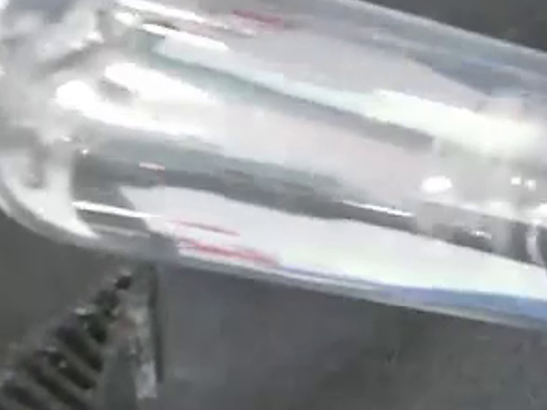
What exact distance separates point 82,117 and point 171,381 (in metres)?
0.074

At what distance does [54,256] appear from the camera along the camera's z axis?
0.504ft

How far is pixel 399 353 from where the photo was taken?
0.183 metres

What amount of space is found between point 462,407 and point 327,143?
0.311ft

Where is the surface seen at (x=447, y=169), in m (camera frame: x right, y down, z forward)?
(0.027, -0.006, 0.132)

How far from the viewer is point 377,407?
0.191 metres

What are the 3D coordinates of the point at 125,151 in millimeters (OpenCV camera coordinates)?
(-22, -8, 122)

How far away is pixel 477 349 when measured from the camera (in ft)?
0.613

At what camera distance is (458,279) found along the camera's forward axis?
140 mm

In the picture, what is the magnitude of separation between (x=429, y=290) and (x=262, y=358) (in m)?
0.048

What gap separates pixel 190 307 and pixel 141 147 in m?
0.051

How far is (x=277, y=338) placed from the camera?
0.174 meters

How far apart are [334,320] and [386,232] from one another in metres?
0.045

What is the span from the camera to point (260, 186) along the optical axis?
127 mm

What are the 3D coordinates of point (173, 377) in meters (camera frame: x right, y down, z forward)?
(-0.021, 0.036, 0.174)

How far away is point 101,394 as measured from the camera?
0.124 m

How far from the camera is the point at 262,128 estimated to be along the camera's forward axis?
0.125 metres
